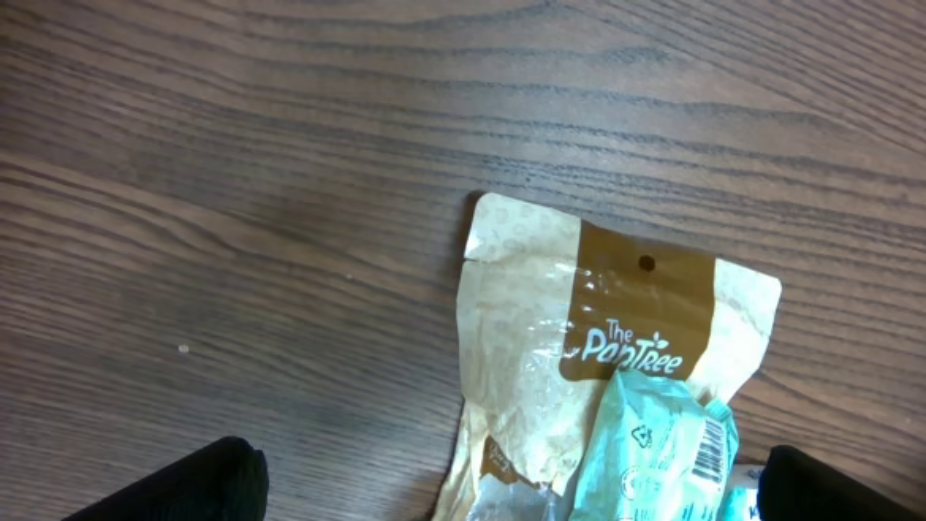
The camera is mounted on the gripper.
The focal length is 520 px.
**How much approach distance remains between the fingertips and the teal packet at [662, 448]? Tell me briefly.**
Still 3.2 inches.

**How far should the hand move laterally to line up with the teal packet at [662, 448]? Tell me briefly.**
It comes to 2.4 inches right.

**The tan snack bag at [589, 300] — depth? Tell me briefly.**
Approximately 7.9 inches.

**Looking at the gripper, is the tan snack bag off to its left or its right? Tell me briefly.**
Going by the photo, right.

